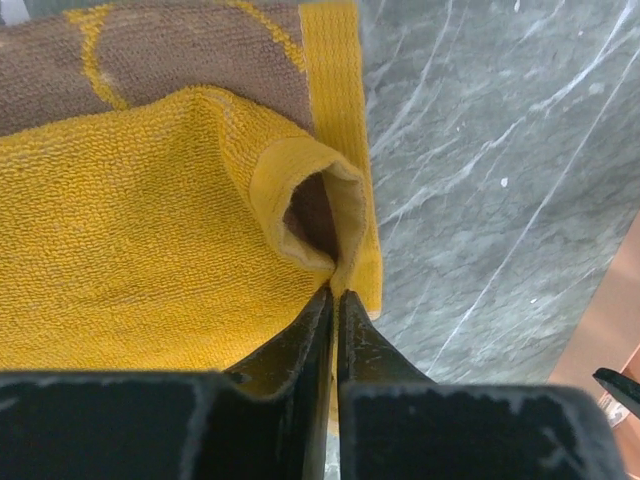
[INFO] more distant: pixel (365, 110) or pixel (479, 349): pixel (479, 349)
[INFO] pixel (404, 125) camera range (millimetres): 159
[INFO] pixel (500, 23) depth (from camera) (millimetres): 145
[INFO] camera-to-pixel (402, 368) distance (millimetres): 79
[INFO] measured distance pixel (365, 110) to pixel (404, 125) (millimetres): 18
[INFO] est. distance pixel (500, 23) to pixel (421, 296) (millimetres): 131
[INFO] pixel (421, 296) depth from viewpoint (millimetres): 223
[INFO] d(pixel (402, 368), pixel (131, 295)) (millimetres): 109
